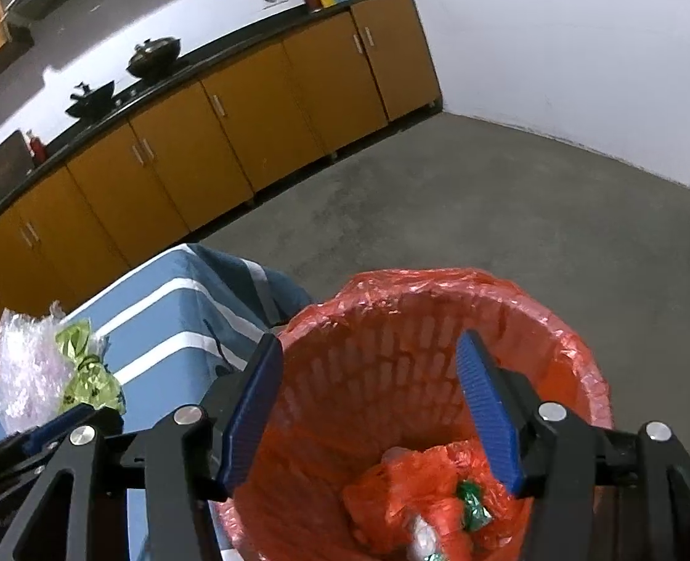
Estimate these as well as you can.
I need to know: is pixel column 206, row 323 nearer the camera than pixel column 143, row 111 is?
Yes.
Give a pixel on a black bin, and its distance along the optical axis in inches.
I can't find the black bin in this picture.
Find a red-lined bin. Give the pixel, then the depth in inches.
column 588, row 367, 8.2 in
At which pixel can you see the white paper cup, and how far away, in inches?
I don't see a white paper cup.
